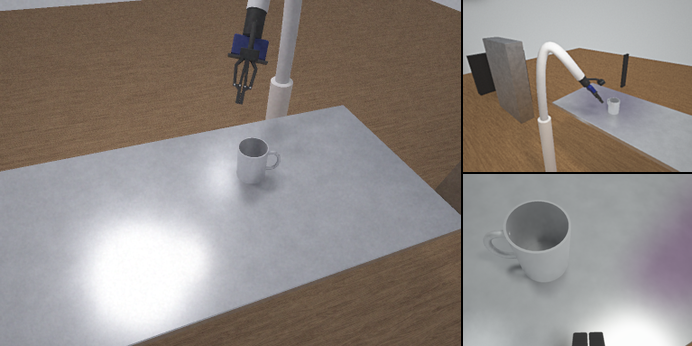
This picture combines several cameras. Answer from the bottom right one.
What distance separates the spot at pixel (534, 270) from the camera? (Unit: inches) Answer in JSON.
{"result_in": 9.0}
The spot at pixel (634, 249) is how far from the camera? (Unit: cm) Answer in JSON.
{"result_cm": 31.8}
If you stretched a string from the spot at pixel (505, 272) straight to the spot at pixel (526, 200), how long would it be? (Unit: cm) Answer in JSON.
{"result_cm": 16.2}
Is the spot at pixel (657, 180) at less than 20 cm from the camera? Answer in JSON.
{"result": false}
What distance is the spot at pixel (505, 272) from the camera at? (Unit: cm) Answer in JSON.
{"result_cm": 27.4}
